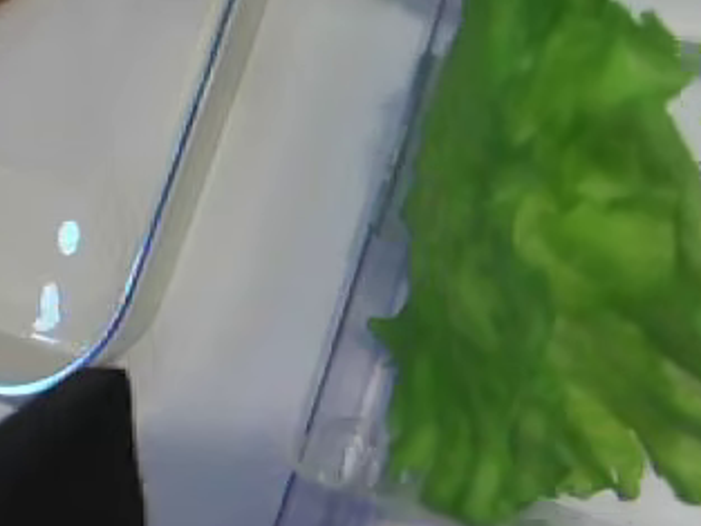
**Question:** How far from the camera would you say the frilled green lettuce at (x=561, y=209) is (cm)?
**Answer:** 16.4cm

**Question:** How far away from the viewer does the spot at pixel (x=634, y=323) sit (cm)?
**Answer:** 16.6cm

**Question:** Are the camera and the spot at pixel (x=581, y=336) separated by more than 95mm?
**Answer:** yes

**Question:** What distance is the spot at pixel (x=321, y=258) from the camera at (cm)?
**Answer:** 26.0cm

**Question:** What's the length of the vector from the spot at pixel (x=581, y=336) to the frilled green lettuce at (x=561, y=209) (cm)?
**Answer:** 2.9cm

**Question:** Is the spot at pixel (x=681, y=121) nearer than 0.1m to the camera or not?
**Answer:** no

